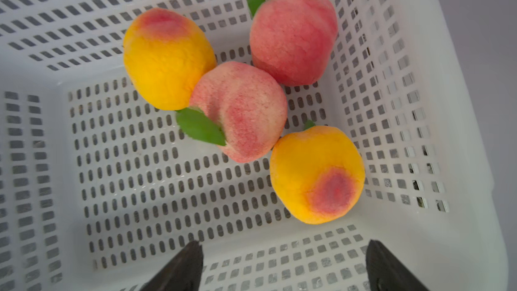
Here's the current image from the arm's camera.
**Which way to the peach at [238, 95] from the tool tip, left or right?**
Left, I think.

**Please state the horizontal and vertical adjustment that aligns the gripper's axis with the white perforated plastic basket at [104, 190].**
Move the gripper 7.1 in left and 2.0 in down.

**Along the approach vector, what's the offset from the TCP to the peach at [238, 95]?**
Approximately 2.9 in.

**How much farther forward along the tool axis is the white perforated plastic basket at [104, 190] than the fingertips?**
3.9 in or so.

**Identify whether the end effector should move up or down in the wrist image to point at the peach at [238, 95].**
Up.

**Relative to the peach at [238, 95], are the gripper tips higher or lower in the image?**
In the image, the gripper tips appear lower than the peach at [238, 95].

